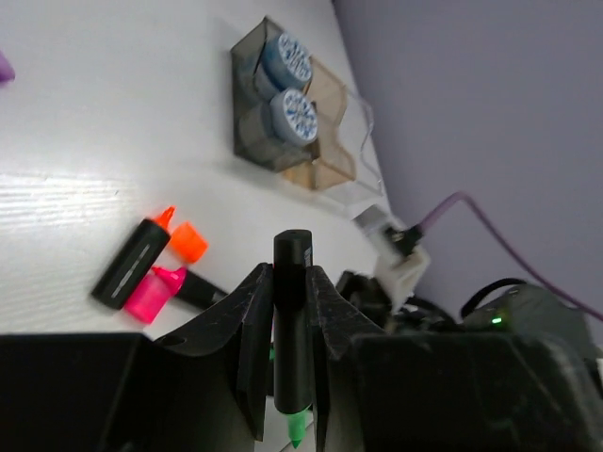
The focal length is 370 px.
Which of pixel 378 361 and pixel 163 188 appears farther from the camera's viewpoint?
pixel 163 188

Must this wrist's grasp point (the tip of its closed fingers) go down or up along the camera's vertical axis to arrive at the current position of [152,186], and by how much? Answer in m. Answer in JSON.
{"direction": "up", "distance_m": 0.055}

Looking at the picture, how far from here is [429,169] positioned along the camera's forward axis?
0.730 m

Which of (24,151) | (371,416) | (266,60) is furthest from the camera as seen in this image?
(266,60)

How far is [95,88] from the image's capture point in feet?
0.998

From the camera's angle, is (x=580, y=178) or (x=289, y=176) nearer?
(x=289, y=176)

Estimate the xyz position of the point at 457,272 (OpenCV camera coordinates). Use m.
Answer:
(0.299, 0.081, 0.717)

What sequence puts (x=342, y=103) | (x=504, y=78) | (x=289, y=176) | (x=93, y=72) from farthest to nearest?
(x=504, y=78)
(x=342, y=103)
(x=289, y=176)
(x=93, y=72)

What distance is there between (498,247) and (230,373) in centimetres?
71.0

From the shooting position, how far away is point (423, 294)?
2.500 feet

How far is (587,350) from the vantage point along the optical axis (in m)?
0.230

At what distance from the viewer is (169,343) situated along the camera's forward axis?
0.072 metres

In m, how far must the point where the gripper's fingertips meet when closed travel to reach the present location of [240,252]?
0.247

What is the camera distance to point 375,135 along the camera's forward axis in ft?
2.598

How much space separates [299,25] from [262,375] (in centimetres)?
64.6

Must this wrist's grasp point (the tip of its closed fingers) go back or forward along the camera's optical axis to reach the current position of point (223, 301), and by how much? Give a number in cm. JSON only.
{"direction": "back", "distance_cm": 4.7}

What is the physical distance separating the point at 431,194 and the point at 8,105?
0.664 metres

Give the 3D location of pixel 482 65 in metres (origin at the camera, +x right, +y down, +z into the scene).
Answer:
(0.320, -0.297, 0.655)

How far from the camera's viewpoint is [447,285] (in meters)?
0.732

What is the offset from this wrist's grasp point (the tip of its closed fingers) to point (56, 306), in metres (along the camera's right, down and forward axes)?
(-0.161, 0.034, 0.095)

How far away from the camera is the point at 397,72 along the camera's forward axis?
0.749 meters

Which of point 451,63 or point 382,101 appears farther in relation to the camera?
point 382,101

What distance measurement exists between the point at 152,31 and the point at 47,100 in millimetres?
144

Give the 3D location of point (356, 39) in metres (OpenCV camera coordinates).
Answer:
(0.114, -0.417, 0.795)

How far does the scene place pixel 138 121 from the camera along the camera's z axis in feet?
1.079

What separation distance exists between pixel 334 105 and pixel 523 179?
363 millimetres
